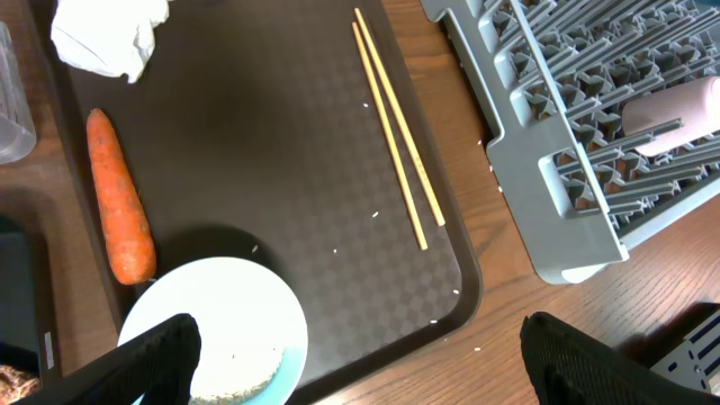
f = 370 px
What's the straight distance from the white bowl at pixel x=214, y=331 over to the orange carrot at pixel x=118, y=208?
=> 11.3 cm
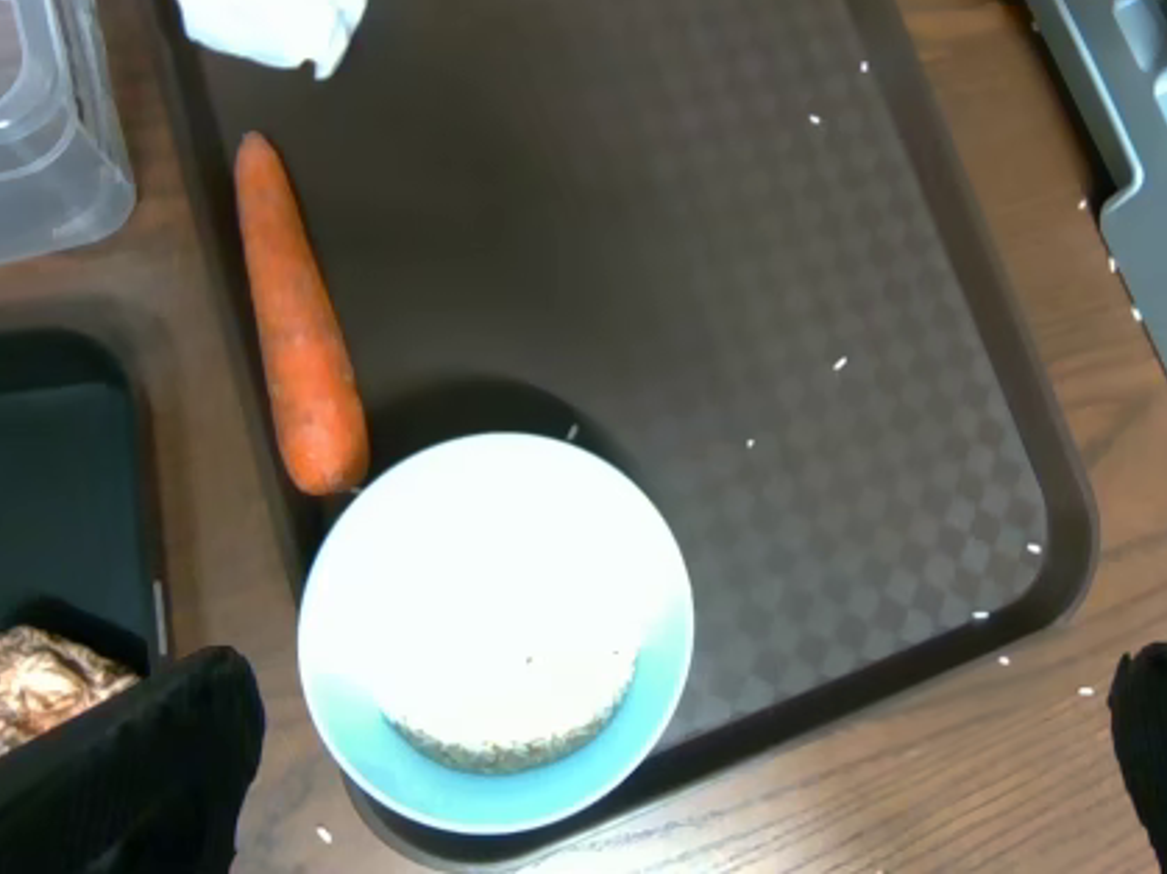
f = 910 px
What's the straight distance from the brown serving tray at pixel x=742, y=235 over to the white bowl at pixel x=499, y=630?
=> 18.3 cm
